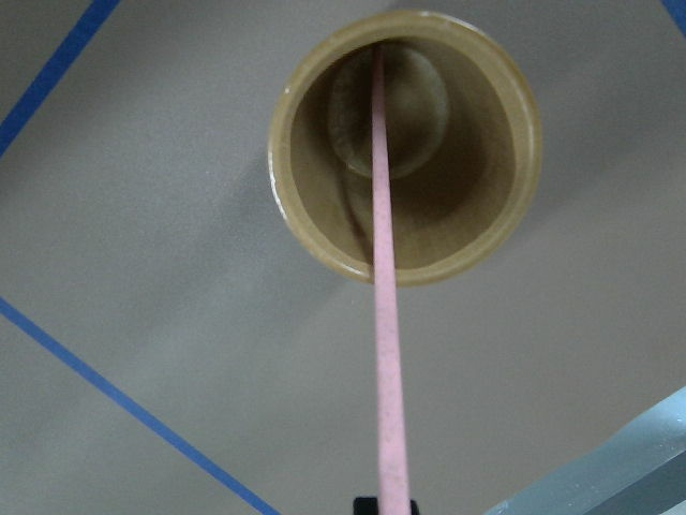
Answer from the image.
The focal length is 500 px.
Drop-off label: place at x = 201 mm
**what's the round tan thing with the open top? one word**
Cup

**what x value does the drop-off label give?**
The label gives x = 201 mm.

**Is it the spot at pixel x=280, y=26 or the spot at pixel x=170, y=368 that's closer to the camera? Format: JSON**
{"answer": "spot at pixel x=280, y=26"}

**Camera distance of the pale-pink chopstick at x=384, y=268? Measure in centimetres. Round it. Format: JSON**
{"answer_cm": 15}

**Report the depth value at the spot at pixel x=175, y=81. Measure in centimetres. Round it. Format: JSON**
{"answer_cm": 26}

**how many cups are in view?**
Just one

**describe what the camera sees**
A long pink stick reaches into a tan cup on a grayish surface marked with blue lines, with a pale blue-gray object at the lower right corner.

